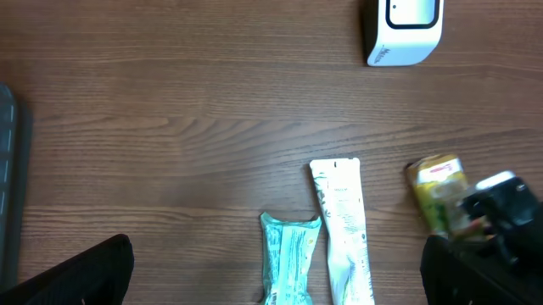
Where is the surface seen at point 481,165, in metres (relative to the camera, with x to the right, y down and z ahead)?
(0.307, 0.018, 0.403)

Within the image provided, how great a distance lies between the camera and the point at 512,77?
0.430m

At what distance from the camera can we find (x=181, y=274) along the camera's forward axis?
1.159ft

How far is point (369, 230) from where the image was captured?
0.376 meters

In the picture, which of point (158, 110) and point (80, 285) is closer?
point (80, 285)

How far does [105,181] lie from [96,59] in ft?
0.581

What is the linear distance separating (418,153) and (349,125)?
109 millimetres

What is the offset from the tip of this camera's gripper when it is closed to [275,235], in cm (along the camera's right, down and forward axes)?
(0.3, 6.8, 24.8)

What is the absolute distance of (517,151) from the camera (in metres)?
0.410

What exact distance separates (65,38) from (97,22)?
0.050 metres

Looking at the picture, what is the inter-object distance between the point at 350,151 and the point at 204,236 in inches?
9.19

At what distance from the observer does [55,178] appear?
36.3 cm

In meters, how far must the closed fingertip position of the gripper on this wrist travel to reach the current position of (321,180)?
0.265

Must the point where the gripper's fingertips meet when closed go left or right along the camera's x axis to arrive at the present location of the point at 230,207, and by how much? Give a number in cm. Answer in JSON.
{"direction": "left", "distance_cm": 5.7}

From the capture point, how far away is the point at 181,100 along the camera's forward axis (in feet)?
1.279

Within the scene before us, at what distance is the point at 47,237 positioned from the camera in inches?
13.80

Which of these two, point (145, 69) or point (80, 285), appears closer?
point (80, 285)

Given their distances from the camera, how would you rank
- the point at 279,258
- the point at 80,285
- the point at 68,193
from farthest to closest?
the point at 68,193
the point at 279,258
the point at 80,285

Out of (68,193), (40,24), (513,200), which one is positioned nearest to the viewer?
(513,200)

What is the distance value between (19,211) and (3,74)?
0.192 m

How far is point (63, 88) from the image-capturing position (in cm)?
38.2

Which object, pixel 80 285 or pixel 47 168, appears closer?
pixel 80 285

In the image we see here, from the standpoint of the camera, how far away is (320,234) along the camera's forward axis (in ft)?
1.215

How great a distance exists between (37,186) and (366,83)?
1.568 ft

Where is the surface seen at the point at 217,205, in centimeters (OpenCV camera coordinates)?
(-7.5, 6.9, 37.0)

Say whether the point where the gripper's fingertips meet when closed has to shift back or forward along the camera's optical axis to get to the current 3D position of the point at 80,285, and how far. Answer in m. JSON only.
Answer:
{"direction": "back", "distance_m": 0.026}

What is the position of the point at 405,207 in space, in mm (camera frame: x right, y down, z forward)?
(186, 75, 386)
